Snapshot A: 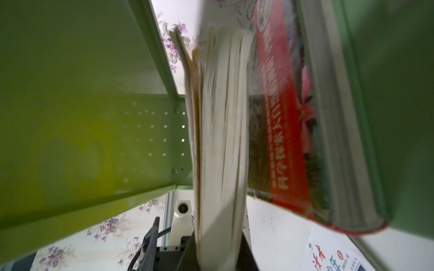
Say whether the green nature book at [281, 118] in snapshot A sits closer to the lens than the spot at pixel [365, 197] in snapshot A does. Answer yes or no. No.
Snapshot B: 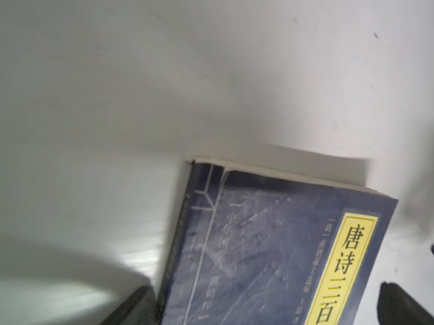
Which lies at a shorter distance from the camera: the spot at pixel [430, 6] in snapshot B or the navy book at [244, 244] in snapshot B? The navy book at [244, 244] in snapshot B is the nearer one.
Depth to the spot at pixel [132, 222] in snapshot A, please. About 78.0 cm from the camera.
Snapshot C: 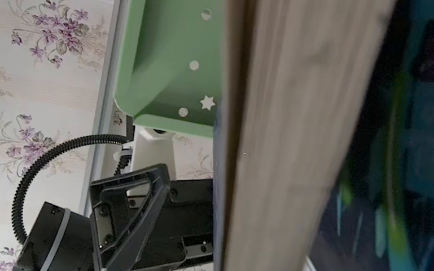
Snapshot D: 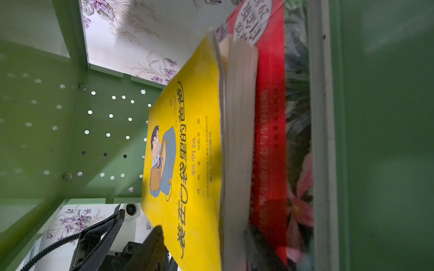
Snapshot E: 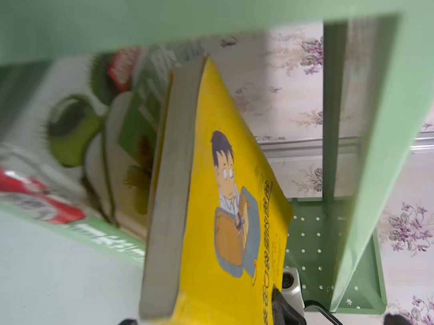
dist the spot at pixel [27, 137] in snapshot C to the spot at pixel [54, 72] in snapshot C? Roughly 13.0 cm in a straight line.
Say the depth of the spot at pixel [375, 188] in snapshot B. Roughly 16.1 cm.
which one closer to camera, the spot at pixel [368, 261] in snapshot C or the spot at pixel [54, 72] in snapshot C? the spot at pixel [368, 261] in snapshot C
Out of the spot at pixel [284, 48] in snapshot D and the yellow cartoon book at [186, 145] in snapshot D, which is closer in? The spot at pixel [284, 48] in snapshot D is closer to the camera.
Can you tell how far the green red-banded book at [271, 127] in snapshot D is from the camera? 10.0 cm.
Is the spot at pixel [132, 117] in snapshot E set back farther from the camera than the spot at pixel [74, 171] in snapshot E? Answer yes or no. Yes.
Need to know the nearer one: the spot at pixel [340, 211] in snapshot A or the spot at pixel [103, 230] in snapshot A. I'd say the spot at pixel [340, 211] in snapshot A.
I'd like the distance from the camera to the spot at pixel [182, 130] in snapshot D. I'd say 14.3 cm.
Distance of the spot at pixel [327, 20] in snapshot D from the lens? About 9.8 cm.
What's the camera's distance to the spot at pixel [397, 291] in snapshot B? Close to 7.6 cm.
